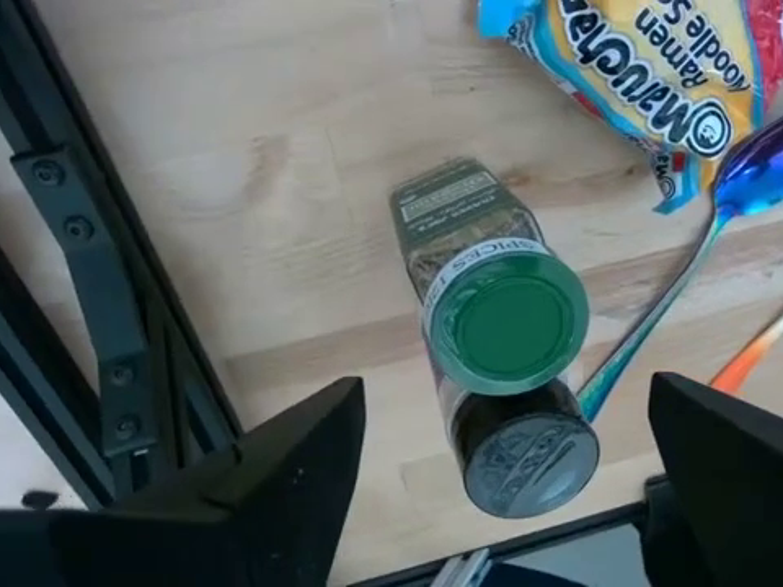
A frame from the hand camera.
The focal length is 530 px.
If this photo were flipped upside down, would the green-lidded jar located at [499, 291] appear above the yellow ramen noodle packet located at [672, 66]?
Yes.

Does a push to the right in the image carry the yellow ramen noodle packet located at [672, 66] toward or away from the green-lidded jar?
Away from.

To make 'the teal handle is ___ the camera than the green-lidded jar' false, which would you put in the blank, farther from or closer to?
Closer to.

Sweeping across the picture rightward, which of the green-lidded jar or the yellow ramen noodle packet located at [672, 66] gets touched last?
The yellow ramen noodle packet.

Lowering the maximum range of a depth filter until one of the teal handle or the green-lidded jar is dropped, which goes first?
The teal handle.

